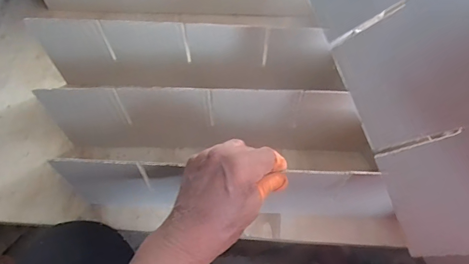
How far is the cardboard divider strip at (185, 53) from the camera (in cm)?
49.5
